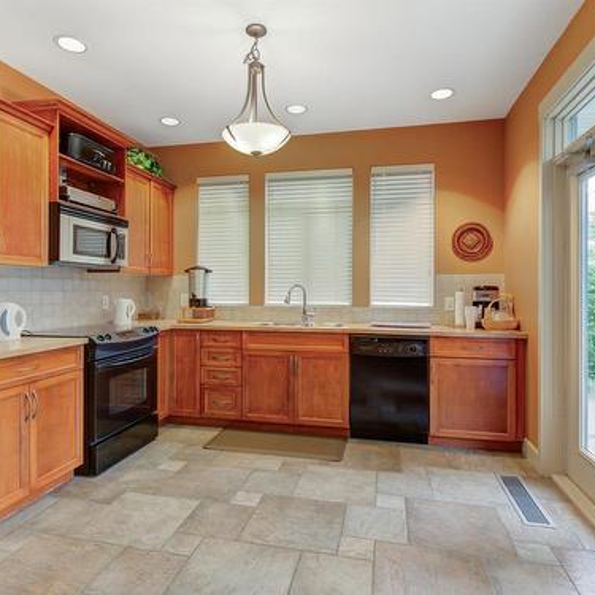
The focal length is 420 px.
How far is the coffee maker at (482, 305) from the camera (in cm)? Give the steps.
Edge pixels: (481, 284), (481, 327)
Physical span ≈ 37.6 cm
Span in the image = 327 − 284 = 43 px
Distance from the camera = focal length × physical span / span in the image = 420 × 37.6 / 43 = 367.3 cm
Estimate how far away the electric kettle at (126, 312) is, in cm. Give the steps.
Edge pixels: (124, 297), (124, 329)
Physical span ≈ 28.5 cm
Span in the image = 329 − 297 = 32 px
Distance from the camera = focal length × physical span / span in the image = 420 × 28.5 / 32 = 374.1 cm
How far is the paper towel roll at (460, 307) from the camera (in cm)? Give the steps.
Edge pixels: (459, 290), (459, 327)
Physical span ≈ 32.9 cm
Span in the image = 327 − 290 = 37 px
Distance from the camera = focal length × physical span / span in the image = 420 × 32.9 / 37 = 373.5 cm
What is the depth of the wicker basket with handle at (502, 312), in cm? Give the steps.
Edge pixels: (481, 321), (519, 321)
Physical span ≈ 31.2 cm
Span in the image = 519 − 481 = 38 px
Distance from the camera = focal length × physical span / span in the image = 420 × 31.2 / 38 = 344.8 cm
